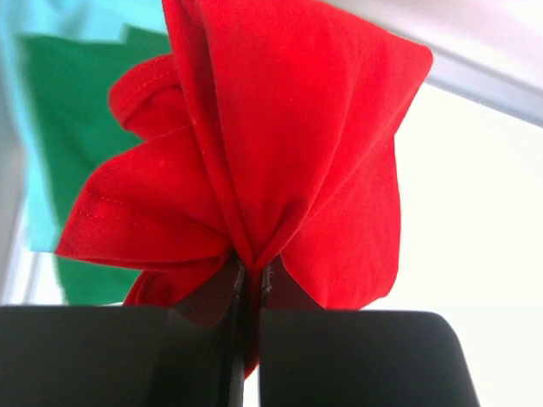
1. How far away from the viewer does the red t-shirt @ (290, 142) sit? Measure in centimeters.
I'd estimate 12 centimeters.
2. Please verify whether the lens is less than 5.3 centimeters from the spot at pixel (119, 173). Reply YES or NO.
NO.
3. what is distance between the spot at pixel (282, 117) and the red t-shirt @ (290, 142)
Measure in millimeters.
I get 9 millimeters.
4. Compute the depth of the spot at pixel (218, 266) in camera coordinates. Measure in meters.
The spot at pixel (218, 266) sits about 0.12 meters away.
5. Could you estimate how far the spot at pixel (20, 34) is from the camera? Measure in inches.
I'd estimate 7 inches.
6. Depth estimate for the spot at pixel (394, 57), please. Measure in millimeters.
Looks like 156 millimeters.
